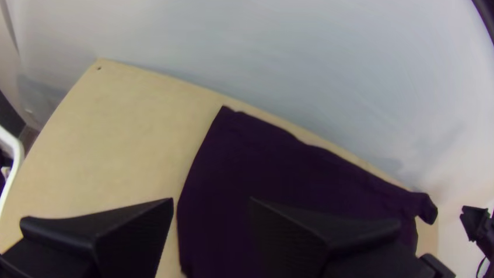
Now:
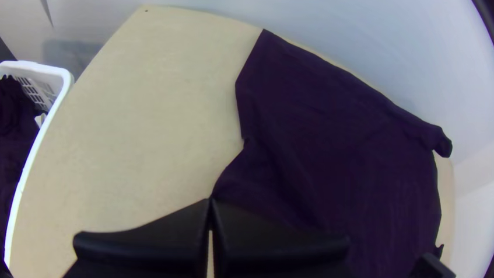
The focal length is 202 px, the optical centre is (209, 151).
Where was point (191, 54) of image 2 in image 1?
[134, 141]
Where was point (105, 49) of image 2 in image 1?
[51, 121]
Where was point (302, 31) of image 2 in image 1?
[276, 99]
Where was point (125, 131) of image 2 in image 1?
hidden
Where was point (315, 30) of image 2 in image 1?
[292, 98]
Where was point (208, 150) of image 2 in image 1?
hidden
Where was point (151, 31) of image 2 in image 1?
[98, 101]
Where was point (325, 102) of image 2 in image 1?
[287, 201]
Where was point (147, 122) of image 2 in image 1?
hidden
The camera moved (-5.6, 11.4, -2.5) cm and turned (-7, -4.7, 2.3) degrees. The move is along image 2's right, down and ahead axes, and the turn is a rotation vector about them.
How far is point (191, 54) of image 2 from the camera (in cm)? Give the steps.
Same point in image 1: (134, 141)
Lens distortion: too large to triangulate
Depth ≈ 30.1 cm
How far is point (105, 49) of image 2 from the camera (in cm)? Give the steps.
Same point in image 1: (51, 121)
Lens distortion: too large to triangulate
Depth ≈ 29.5 cm
